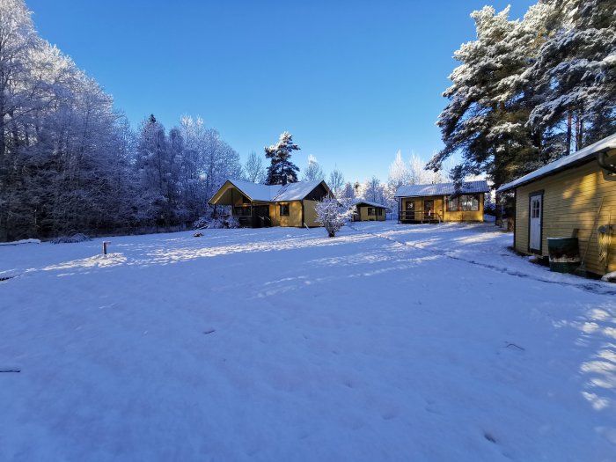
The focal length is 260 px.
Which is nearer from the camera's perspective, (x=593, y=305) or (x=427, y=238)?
(x=593, y=305)

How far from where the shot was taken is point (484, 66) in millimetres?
15641

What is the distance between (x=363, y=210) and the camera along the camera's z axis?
153 ft

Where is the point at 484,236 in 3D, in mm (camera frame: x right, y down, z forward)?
(10020, 300, 14961)

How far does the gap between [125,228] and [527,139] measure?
104 ft

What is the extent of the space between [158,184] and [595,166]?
31.6 m

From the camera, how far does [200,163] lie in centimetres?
3478

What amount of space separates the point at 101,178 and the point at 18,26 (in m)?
9.69

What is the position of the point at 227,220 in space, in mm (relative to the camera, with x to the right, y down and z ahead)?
(-8462, -1110, 27688)

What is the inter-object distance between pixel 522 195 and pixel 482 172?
7.90m

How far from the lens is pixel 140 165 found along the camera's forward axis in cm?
2809

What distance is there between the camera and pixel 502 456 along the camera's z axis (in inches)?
69.6

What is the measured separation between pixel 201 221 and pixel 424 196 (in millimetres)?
25382

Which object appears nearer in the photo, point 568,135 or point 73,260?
point 73,260

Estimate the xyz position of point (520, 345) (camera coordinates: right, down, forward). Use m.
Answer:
(2.62, 1.41, 3.25)

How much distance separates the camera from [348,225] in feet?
96.7

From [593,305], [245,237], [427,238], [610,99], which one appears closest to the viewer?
[593,305]

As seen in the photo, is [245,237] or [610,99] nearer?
[610,99]

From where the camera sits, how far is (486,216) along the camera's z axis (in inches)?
1380

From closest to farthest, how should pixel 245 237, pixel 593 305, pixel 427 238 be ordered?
pixel 593 305, pixel 427 238, pixel 245 237

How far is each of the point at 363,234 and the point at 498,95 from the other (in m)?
11.6

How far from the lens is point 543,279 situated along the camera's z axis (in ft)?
20.8

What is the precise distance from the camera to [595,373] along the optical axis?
8.76ft
